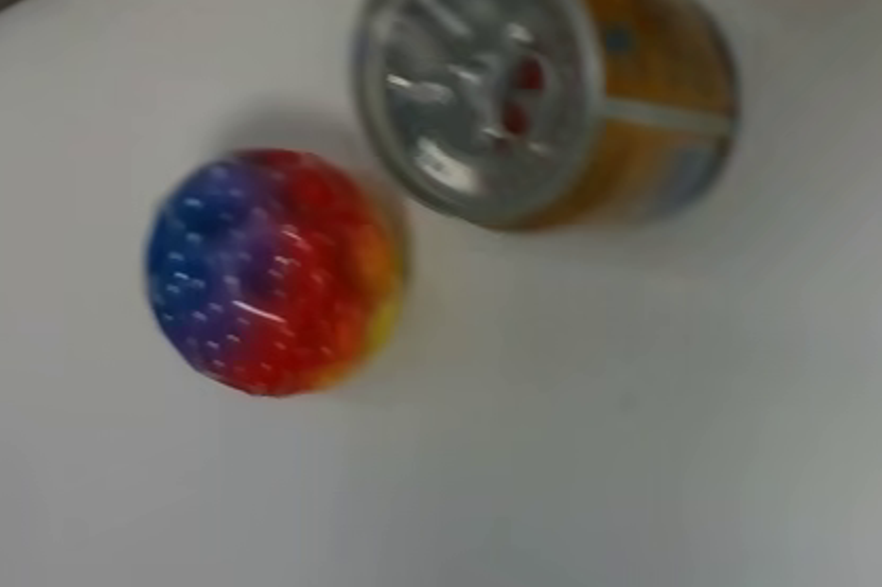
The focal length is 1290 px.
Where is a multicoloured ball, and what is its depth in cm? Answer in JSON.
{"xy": [270, 272], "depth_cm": 33.6}
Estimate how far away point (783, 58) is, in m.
0.34
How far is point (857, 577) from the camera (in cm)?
34.5
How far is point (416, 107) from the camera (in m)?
0.27
